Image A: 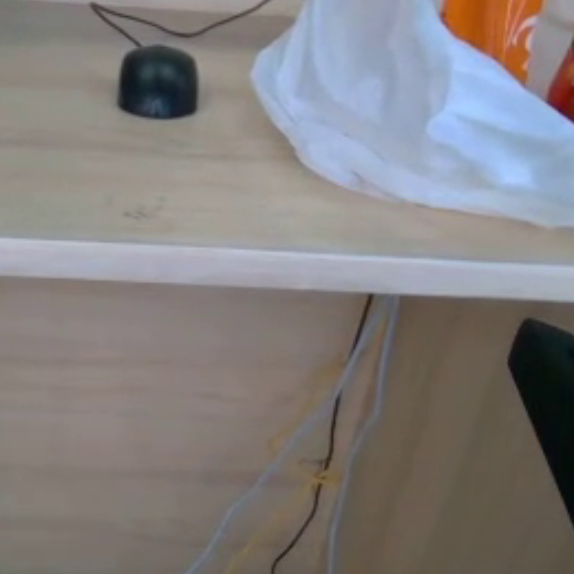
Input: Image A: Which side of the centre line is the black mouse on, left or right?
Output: left
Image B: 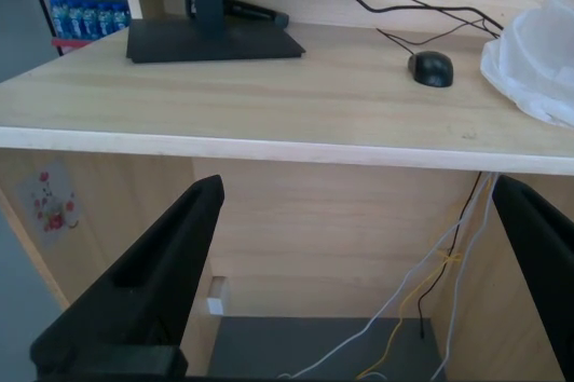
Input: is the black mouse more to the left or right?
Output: right
